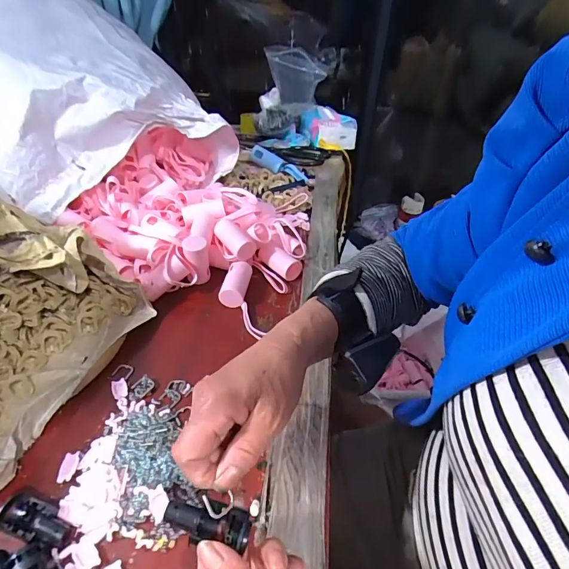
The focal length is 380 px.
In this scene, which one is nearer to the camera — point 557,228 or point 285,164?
point 557,228

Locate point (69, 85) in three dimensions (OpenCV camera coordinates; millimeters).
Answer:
(-295, -273, 524)

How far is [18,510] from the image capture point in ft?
0.97

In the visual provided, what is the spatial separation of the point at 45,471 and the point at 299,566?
0.778 feet

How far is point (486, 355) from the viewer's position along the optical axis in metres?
0.21

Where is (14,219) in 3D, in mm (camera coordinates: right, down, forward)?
(-280, -67, 395)

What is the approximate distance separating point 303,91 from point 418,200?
0.58 meters

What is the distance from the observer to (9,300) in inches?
16.58

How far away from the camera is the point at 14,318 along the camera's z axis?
415 millimetres

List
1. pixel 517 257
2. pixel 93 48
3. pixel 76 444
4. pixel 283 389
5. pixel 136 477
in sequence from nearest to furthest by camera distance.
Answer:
1. pixel 517 257
2. pixel 283 389
3. pixel 136 477
4. pixel 76 444
5. pixel 93 48

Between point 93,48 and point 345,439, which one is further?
point 93,48

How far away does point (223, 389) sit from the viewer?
0.24 m

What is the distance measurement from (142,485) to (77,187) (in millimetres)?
433

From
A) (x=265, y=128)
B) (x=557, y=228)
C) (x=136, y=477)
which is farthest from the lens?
(x=265, y=128)

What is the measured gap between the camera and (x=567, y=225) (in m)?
0.19

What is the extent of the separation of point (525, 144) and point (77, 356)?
0.45 meters

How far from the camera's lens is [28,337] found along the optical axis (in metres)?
0.42

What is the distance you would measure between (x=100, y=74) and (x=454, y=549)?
68.5 centimetres

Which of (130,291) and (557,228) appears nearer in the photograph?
(557,228)

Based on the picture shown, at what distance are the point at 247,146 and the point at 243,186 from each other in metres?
0.12

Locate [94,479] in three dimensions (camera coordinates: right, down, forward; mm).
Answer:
(-157, 161, 315)

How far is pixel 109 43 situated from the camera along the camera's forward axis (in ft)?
2.09

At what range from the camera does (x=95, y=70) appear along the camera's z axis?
0.55m
